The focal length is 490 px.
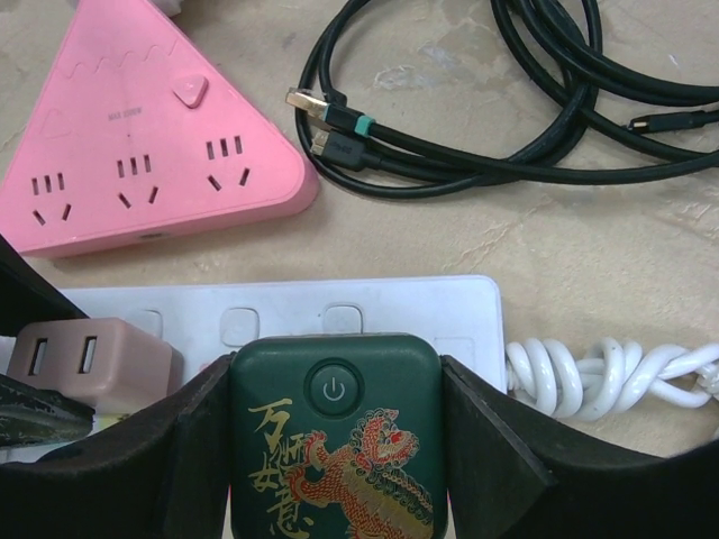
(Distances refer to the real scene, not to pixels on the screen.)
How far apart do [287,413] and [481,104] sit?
0.178 meters

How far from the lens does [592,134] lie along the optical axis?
0.225 m

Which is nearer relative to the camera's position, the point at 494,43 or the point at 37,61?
the point at 494,43

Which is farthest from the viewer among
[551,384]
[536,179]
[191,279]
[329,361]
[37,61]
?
[37,61]

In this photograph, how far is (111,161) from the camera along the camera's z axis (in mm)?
212

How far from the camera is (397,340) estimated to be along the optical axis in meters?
0.127

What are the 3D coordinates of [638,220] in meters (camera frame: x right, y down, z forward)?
(0.122, -0.021, 0.216)

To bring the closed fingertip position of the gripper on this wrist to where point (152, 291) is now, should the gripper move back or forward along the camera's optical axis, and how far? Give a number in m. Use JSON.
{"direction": "forward", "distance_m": 0.051}

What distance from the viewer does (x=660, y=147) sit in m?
0.212

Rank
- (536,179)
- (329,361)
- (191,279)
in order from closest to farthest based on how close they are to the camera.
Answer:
(329,361)
(536,179)
(191,279)

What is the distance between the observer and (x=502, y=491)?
79 mm

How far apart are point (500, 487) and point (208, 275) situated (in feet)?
0.602

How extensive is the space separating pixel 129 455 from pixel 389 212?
177 millimetres

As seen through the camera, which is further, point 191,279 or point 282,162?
point 191,279

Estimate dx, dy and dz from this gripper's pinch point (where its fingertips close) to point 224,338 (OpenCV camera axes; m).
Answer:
(-0.047, -0.001, 0.040)

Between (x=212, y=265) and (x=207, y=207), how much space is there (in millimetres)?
37

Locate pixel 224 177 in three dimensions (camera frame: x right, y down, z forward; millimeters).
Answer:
(-58, -39, 207)

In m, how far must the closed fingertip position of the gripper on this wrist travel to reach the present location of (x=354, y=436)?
0.030

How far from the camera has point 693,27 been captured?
0.757 ft

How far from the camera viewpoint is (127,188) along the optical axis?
8.31 inches

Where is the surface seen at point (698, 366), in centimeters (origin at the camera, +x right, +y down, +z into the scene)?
(13.0, 3.7, 18.8)

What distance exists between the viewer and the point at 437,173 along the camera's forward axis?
221 millimetres

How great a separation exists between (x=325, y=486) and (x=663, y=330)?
163 millimetres

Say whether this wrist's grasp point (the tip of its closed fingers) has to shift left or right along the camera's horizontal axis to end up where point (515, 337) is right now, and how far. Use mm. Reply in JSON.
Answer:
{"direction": "right", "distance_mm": 73}

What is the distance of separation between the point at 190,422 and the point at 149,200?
0.149 metres

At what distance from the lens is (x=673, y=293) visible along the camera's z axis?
0.684ft

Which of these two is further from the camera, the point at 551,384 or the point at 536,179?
the point at 536,179
